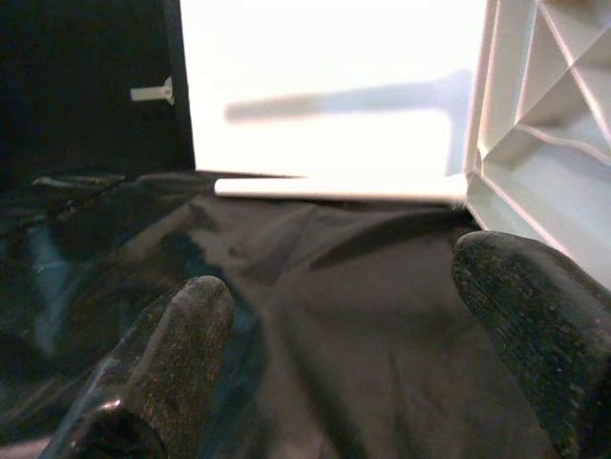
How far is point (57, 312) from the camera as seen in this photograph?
33.3 cm

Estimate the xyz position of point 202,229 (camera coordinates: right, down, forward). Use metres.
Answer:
(-0.143, 0.007, 0.545)

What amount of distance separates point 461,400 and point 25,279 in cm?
40.6

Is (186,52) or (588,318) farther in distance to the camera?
(186,52)

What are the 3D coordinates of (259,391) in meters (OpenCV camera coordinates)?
(-0.031, 0.117, 0.268)

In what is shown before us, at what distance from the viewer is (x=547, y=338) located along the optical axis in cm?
6.5

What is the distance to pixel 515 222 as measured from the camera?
38.4cm

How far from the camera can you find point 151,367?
61 mm

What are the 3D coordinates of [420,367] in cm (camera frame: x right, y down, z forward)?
(9.2, 11.3, 30.3)

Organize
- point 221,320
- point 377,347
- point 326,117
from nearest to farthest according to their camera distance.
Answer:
point 221,320 < point 377,347 < point 326,117

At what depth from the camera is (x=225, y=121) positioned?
2.337ft

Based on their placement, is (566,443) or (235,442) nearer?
(566,443)

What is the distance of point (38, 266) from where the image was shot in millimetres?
407

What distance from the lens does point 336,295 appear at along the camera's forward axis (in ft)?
1.335

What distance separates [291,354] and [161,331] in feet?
0.840

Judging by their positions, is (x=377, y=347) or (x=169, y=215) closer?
(x=377, y=347)

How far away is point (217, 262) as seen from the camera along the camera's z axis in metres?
0.458

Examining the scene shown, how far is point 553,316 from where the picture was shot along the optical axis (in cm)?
6.5

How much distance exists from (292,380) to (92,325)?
175mm

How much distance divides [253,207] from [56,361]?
1.215 feet

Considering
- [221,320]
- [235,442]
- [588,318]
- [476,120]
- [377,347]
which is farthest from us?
[476,120]

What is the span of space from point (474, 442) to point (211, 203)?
1.626 ft

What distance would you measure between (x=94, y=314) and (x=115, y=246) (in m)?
0.151
